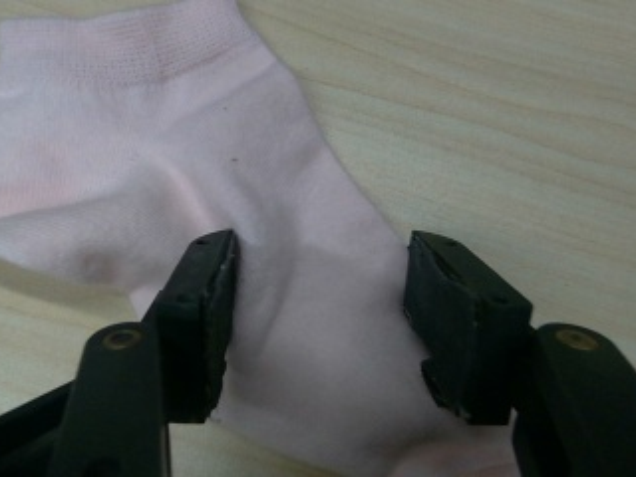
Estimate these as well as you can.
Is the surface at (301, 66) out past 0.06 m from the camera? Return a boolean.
true
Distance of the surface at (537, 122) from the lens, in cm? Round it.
approximately 12 cm
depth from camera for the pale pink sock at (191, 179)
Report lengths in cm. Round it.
approximately 11 cm
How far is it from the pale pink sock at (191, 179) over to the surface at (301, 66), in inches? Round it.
approximately 2 in
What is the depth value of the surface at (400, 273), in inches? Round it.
approximately 4 in
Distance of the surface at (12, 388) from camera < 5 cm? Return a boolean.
false
